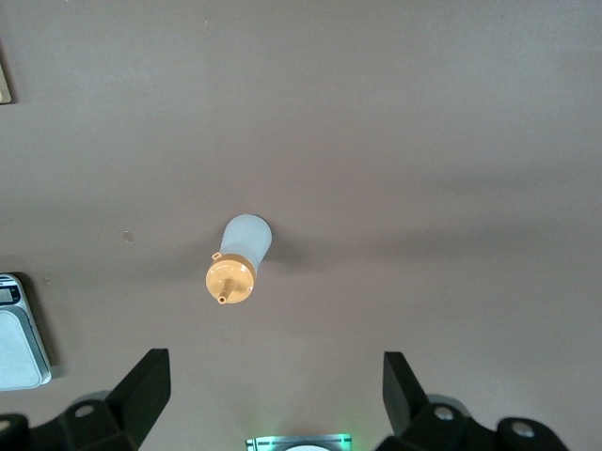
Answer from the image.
**Question:** please estimate depth for pixel (410, 244)
(Unit: metres) Tell me briefly.
**Answer:** Somewhere near 0.556 m.

**Question:** In this photo, does the bottle seen at (241, 258) lie less than 0.7 m from the point the shot was taken from?
**Answer:** Yes.

**Question:** Work out how far pixel (469, 43) is from the camera's viewpoint. (Unit: metres) Tell me briefly.
**Answer:** Depth: 0.472 m.

**Question:** Roughly how far is pixel (229, 107) from the bottle seen at (241, 258) in the actual scene? (Unit: metres) Tell me briefly.
**Answer:** Estimated: 0.222 m.

**Question:** If I drew a straight line from pixel (201, 220) to pixel (410, 244), how long would it be? (Unit: metres) Tell me briefly.
**Answer:** They're about 0.318 m apart.

**Question:** Would you say pixel (24, 54) is behind pixel (48, 260), depth-wise, from the camera's view?
**Answer:** No.

